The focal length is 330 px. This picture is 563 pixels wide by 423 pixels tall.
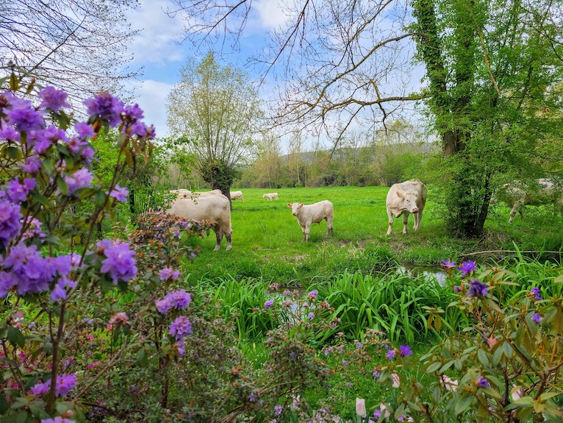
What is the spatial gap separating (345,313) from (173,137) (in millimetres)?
4881

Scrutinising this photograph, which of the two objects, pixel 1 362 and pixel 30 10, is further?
pixel 30 10

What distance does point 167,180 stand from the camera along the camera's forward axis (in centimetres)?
675

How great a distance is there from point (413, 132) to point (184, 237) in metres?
6.93

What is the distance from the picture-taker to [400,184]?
9734 mm

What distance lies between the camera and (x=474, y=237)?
7.61 meters

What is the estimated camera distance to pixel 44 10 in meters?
4.91

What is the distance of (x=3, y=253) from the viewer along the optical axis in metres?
0.75

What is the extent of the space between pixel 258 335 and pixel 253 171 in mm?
32969

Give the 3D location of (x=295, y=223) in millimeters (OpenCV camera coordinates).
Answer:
(483, 417, 11758)

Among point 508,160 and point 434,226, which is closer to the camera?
point 508,160

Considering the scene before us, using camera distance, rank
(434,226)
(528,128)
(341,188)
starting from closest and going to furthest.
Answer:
1. (528,128)
2. (434,226)
3. (341,188)

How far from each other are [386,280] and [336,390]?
278cm

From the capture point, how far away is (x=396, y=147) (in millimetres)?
11602

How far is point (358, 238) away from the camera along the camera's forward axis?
30.1 feet

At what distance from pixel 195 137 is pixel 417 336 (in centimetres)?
1618

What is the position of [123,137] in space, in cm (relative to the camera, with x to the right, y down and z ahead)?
(-42, -20, 89)

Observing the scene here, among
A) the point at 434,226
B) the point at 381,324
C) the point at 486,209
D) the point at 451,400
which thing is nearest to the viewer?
the point at 451,400

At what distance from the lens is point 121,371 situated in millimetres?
1525

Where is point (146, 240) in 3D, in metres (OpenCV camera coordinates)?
(-0.75, 0.16, 1.84)

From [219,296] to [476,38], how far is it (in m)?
6.48

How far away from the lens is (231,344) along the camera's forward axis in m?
2.04

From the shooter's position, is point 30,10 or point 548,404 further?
point 30,10
